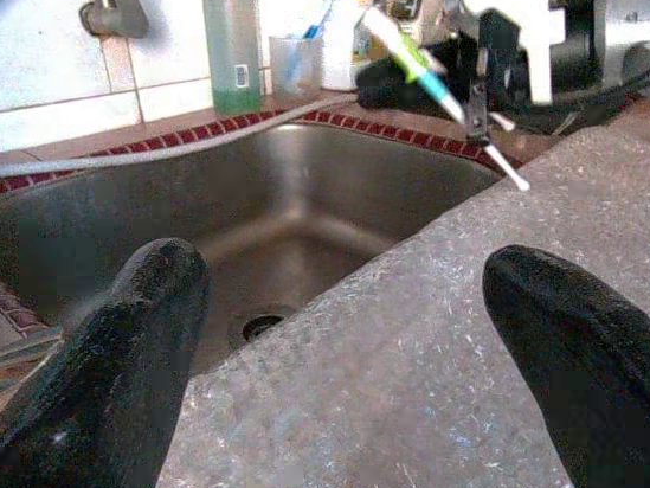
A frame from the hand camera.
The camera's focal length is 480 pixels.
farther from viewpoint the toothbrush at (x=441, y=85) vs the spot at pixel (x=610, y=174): the spot at pixel (x=610, y=174)
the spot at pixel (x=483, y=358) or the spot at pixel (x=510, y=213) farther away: the spot at pixel (x=510, y=213)
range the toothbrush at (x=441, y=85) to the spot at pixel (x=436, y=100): 0.5 in
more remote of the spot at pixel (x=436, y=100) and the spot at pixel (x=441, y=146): the spot at pixel (x=441, y=146)
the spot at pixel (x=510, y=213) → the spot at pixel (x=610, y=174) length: 5.0 in
